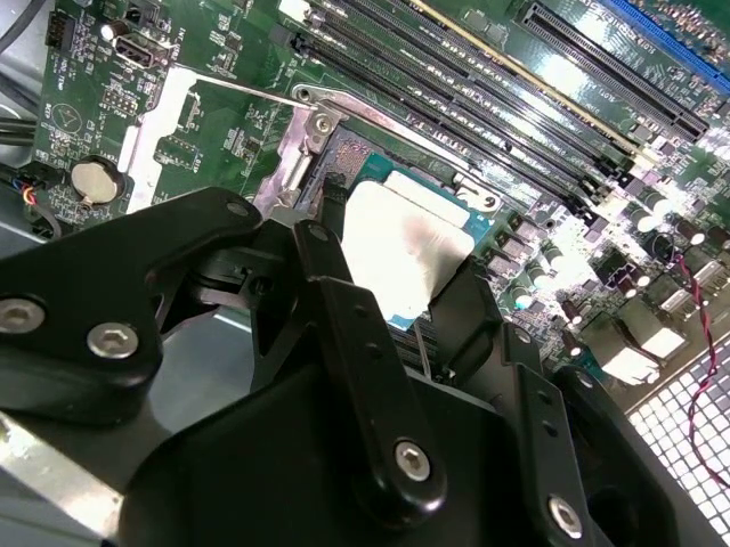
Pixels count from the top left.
Operator: Say the depth of the cpu located at <402, 242>. Round it.
Robot: From where the picture was taken, the cpu located at <402, 242> is about 14 centimeters away.
Operator: Measure the straight-line distance from the spot at <595, 47> to the spot at <518, 471>. Round it.
Robot: Between the spot at <595, 47> and the spot at <518, 471>, the distance is 16 centimeters.
Operator: How far off is the spot at <649, 181> from whoever took this picture? Round it.
Robot: The distance between the camera and the spot at <649, 181> comes out to 20 centimeters.
Operator: Depth estimate for the spot at <78, 303>, please. Round it.
Robot: The distance between the camera and the spot at <78, 303> comes out to 6 centimeters.
Operator: Give me the range from the camera to the spot at <518, 471>. Round it.
Robot: Relative to the camera, the spot at <518, 471> sits at a depth of 7 centimeters.
